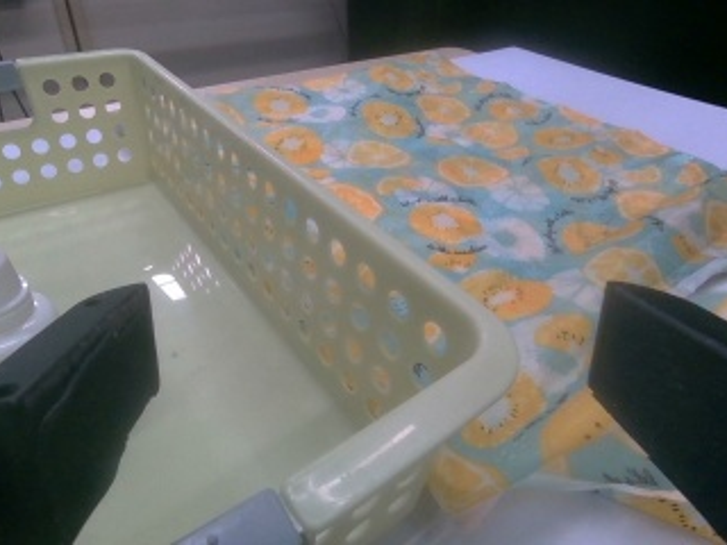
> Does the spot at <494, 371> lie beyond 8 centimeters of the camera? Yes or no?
yes
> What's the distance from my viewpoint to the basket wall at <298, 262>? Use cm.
It's roughly 18.4 centimeters from the lens.
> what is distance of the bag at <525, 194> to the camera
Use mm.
Looks like 341 millimeters.
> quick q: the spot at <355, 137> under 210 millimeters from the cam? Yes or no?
no
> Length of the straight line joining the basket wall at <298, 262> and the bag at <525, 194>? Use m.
The distance is about 0.211 meters.
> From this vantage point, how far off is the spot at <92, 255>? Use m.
0.254 meters.
